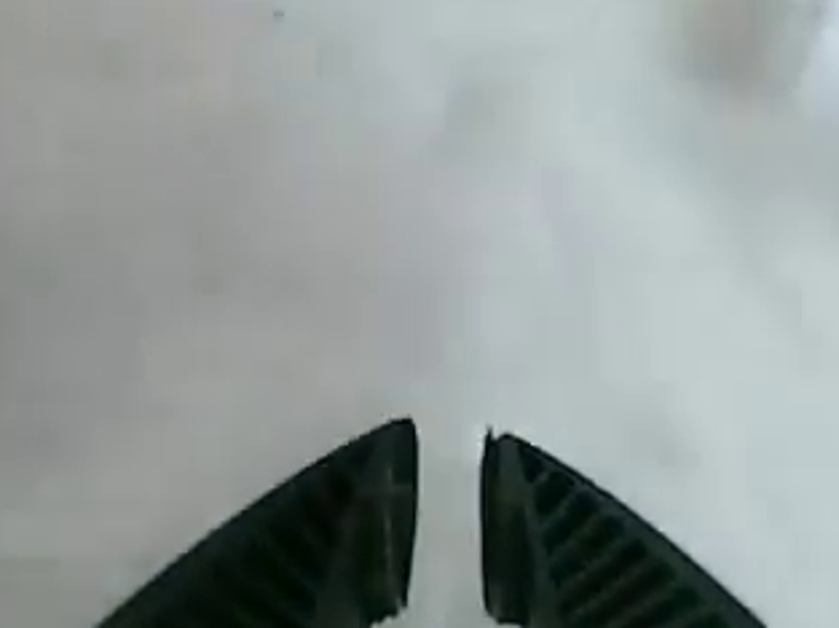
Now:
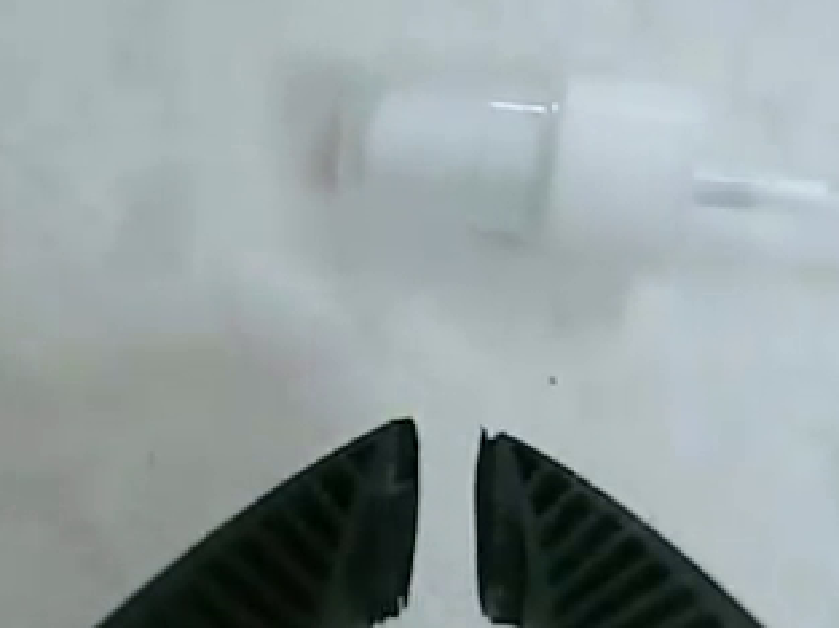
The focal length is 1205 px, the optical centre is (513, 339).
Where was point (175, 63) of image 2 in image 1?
out of view
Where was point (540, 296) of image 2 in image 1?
out of view
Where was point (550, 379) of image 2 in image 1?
out of view
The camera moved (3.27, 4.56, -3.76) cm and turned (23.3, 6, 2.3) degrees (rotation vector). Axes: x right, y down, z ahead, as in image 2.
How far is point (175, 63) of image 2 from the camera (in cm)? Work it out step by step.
In image 1: out of view, so can't triangulate
Depth by eye ≈ 16.7 cm
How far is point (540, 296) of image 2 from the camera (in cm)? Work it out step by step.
In image 1: out of view, so can't triangulate
Depth by eye ≈ 16.7 cm
